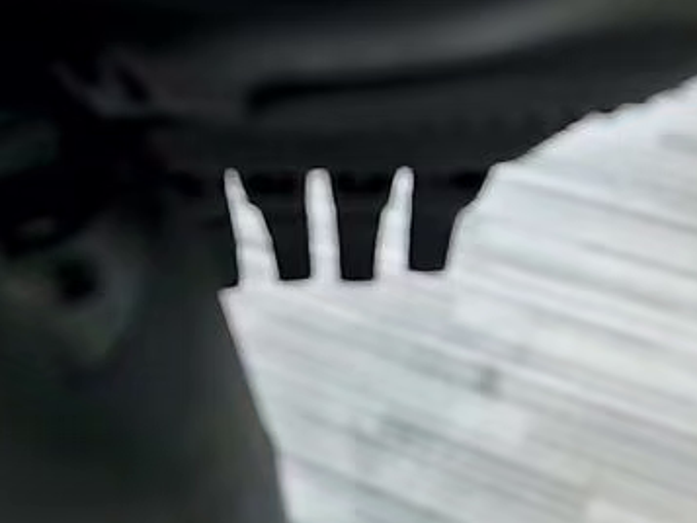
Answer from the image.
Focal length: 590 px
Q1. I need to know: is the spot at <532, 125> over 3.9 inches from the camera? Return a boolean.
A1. false

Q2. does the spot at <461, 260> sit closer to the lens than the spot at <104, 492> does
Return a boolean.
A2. false

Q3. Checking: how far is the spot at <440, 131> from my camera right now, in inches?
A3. 2.4 inches

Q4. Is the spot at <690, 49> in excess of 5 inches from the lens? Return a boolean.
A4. false

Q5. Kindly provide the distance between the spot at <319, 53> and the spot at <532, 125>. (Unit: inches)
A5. 1.0 inches

